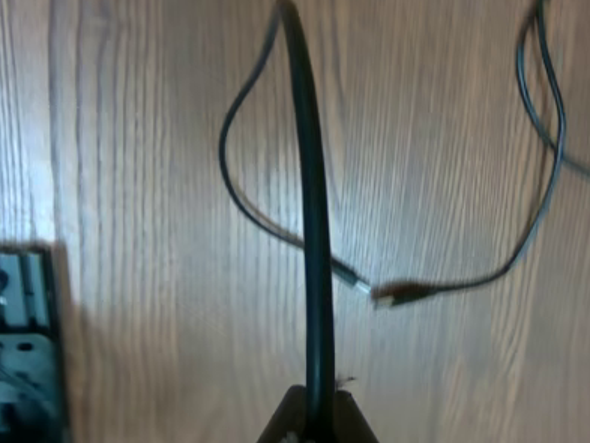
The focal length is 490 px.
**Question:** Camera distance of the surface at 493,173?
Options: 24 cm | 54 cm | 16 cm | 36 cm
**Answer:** 36 cm

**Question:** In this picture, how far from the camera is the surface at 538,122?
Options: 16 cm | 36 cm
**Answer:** 36 cm

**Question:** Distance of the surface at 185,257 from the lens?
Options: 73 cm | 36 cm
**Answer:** 36 cm

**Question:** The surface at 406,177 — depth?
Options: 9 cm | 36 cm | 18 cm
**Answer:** 36 cm

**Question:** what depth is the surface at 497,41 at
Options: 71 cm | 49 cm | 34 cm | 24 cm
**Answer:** 34 cm

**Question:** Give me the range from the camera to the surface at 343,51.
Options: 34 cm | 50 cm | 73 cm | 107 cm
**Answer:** 34 cm

